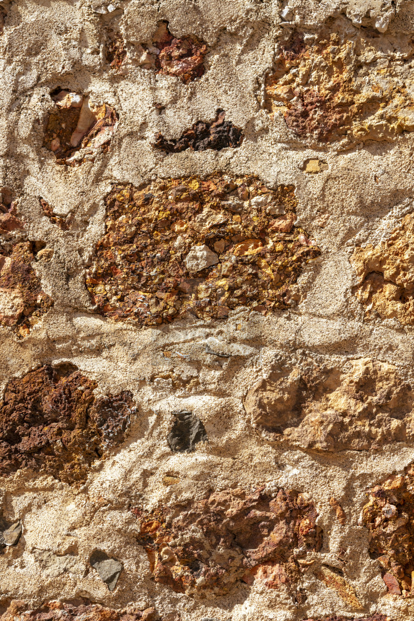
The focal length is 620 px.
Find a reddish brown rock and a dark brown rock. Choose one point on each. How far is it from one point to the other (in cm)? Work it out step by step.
Reddish brown rock: at (198, 249), depth ≈ 82.2 cm
Dark brown rock: at (230, 541), depth ≈ 80.4 cm
Gap in the image plane ≈ 38.3 cm
Depth gap = 82.2 - 80.4 = 1.8 cm
Total distance = √(gap in the image plane² + depth gap²) = √(38.3² + 1.8²) = 38.3 cm
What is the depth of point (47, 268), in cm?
85.1
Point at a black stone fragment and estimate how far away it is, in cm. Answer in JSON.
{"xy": [203, 136], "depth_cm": 81.8}
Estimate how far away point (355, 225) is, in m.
0.789
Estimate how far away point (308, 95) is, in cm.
79.6
